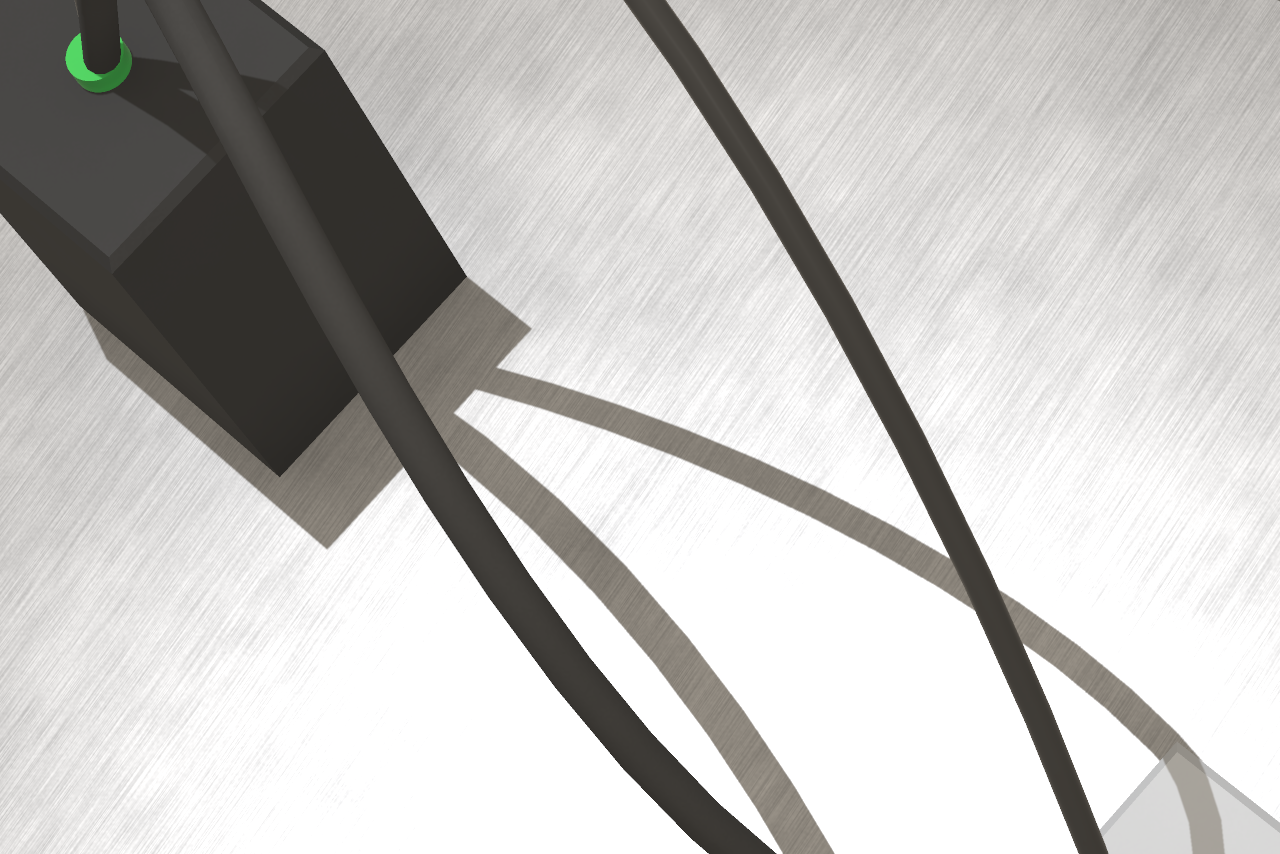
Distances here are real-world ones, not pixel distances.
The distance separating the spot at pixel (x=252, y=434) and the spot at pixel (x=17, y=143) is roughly 9.7 centimetres.
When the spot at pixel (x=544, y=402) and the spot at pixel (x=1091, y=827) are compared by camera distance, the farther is the spot at pixel (x=544, y=402).
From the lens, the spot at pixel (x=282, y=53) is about 78.7 centimetres away.
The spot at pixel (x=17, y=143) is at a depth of 79.3 centimetres.
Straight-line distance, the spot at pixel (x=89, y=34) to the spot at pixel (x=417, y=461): 19.2 centimetres.
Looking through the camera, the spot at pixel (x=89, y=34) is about 76.5 centimetres away.
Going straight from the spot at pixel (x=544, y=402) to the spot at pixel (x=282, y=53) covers 12.2 centimetres.
